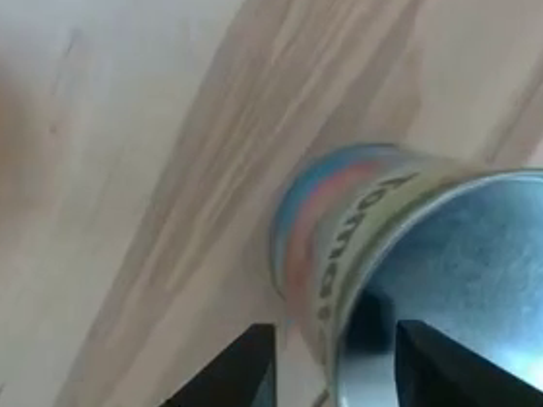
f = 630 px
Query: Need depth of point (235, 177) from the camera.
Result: 19.6 cm.
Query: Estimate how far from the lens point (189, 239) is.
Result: 19.7 cm.
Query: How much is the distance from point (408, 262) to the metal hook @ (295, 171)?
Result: Not in this picture.
